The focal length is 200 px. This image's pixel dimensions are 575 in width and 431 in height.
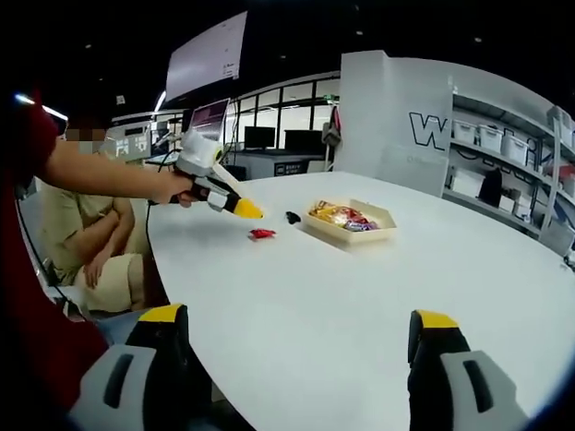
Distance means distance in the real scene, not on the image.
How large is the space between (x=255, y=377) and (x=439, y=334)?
0.145 m

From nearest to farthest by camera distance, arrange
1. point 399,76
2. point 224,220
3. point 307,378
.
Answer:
point 307,378 → point 224,220 → point 399,76

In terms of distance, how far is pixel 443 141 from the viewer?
181.0 cm

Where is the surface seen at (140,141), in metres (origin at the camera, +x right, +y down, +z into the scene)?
(-4.264, -2.170, 4.140)

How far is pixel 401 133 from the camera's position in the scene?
217.0 cm

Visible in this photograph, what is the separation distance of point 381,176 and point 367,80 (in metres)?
2.021

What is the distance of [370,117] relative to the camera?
2.295 meters

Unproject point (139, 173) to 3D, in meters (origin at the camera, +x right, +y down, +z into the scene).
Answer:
(-0.259, -0.077, 0.263)

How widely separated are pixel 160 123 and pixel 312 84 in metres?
4.516

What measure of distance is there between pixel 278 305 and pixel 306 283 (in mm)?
56

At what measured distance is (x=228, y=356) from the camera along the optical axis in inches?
5.46

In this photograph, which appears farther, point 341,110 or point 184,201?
point 341,110

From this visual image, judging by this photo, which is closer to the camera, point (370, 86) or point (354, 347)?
point (354, 347)

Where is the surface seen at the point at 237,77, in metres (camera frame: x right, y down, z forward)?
(-0.190, -0.513, 0.574)

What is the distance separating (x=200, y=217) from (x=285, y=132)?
3.643 meters

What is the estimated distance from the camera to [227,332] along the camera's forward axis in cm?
16.5

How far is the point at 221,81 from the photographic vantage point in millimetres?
608

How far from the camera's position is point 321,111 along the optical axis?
3416 mm

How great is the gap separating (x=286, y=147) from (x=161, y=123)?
4.210 meters

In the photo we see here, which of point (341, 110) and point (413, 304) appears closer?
point (413, 304)

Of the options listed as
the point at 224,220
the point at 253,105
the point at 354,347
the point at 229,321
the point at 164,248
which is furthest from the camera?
the point at 253,105

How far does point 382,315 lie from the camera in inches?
7.40

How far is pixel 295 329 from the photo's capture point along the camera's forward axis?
0.578 feet
